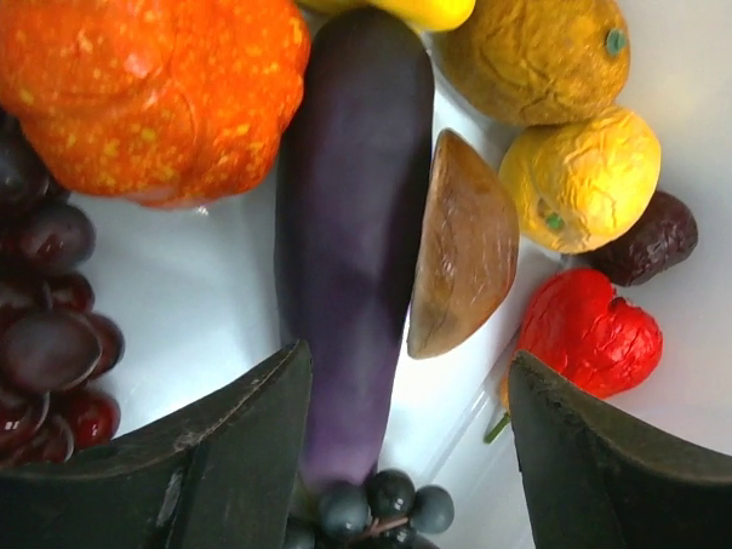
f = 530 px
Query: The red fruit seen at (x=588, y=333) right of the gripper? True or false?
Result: True.
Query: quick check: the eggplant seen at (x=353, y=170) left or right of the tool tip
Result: Left.
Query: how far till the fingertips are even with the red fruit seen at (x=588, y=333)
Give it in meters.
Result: 0.044 m.
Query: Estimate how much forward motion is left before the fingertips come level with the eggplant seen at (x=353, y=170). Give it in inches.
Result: 1.9 in.
